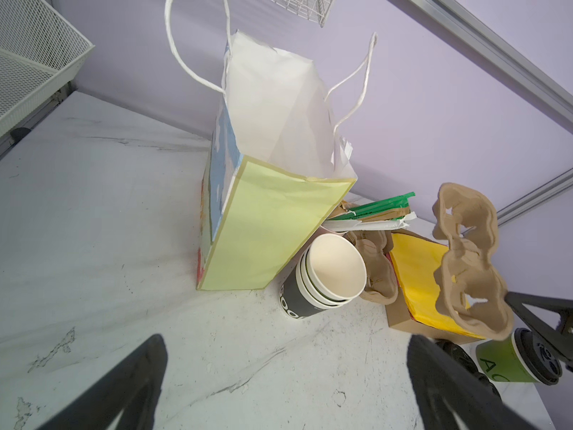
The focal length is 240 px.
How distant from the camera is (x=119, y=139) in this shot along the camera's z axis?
460 millimetres

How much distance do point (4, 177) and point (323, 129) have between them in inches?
17.81

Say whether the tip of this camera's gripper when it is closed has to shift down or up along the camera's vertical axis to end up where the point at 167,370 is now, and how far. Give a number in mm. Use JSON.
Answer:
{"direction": "down", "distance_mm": 133}

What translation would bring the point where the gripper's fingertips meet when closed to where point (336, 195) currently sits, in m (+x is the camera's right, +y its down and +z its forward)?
(0.047, -0.067, 0.135)

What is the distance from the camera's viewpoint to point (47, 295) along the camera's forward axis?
300 millimetres

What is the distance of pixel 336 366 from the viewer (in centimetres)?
39.8

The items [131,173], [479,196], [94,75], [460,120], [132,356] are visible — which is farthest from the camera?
[460,120]

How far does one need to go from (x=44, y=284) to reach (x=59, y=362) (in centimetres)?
9.2

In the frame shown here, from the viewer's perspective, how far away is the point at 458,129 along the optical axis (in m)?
0.552

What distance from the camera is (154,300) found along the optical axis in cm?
34.4

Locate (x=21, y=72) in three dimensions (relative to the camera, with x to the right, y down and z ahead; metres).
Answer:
(-0.326, -0.163, 0.299)

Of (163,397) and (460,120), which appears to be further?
(460,120)

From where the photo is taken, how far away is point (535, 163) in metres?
0.619

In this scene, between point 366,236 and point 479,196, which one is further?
point 366,236

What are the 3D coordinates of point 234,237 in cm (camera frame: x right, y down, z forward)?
(-5.6, 2.2, 26.4)

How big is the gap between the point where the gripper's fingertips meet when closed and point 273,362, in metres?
0.311

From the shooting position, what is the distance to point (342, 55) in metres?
0.448

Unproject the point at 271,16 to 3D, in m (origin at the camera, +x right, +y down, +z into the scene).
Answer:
(-0.026, -0.318, 0.410)

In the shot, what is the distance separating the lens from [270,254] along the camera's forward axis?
0.309 meters

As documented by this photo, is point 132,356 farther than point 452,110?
No

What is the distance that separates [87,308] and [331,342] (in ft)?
1.168

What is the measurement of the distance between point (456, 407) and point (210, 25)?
1.772ft

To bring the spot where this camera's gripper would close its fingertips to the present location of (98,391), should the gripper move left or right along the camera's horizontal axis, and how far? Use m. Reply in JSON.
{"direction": "left", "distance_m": 0.053}

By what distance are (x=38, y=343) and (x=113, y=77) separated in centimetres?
45.6

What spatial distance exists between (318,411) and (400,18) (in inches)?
23.49

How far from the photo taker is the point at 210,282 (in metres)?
0.353

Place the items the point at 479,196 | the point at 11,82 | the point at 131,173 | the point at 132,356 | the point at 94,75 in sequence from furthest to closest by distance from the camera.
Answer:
the point at 94,75
the point at 131,173
the point at 479,196
the point at 11,82
the point at 132,356
